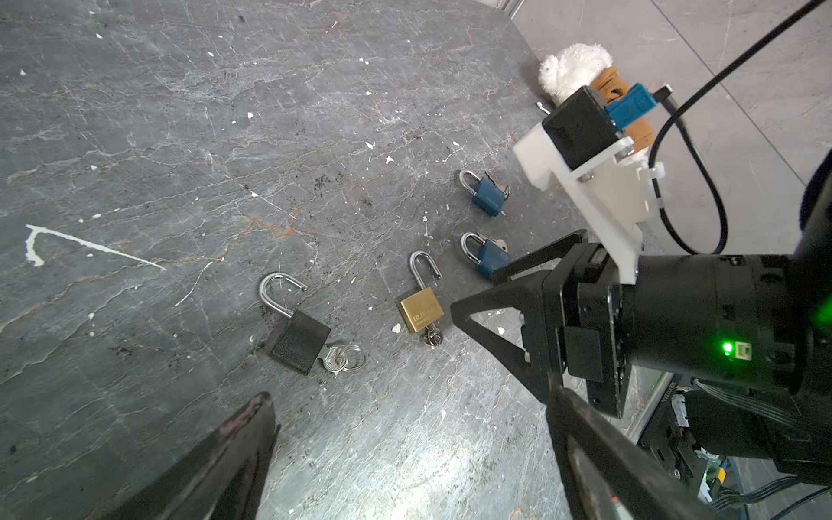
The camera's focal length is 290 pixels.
| the black padlock located at (299, 342) lateral offset from jaws | 8 cm left |
| measured fingertip distance to the brass padlock located at (420, 310) | 15 cm |
